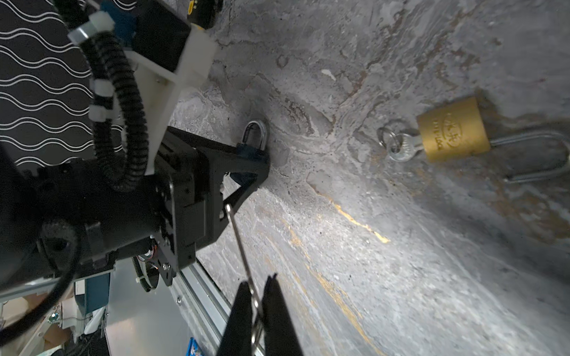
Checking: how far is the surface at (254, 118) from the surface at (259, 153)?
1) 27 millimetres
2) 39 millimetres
2
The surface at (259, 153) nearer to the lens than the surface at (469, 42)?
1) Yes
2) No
2
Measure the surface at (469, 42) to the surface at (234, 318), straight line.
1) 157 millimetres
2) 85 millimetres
1
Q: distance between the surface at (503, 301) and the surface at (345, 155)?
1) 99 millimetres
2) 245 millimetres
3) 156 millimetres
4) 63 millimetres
1
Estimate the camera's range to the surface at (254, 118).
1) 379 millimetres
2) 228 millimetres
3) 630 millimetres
2
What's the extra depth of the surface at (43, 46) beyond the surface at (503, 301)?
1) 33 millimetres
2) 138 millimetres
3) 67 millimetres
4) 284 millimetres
4
